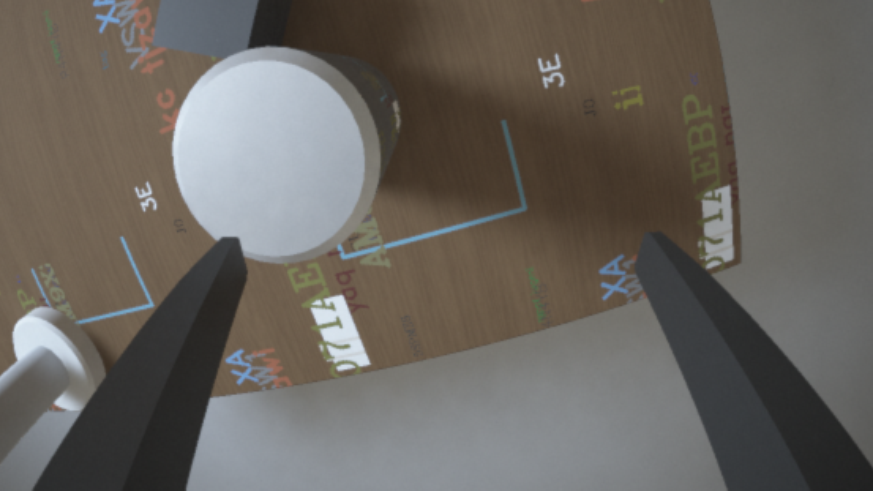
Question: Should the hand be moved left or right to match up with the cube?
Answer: left

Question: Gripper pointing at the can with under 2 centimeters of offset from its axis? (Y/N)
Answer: N

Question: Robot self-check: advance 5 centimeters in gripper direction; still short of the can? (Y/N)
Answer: N

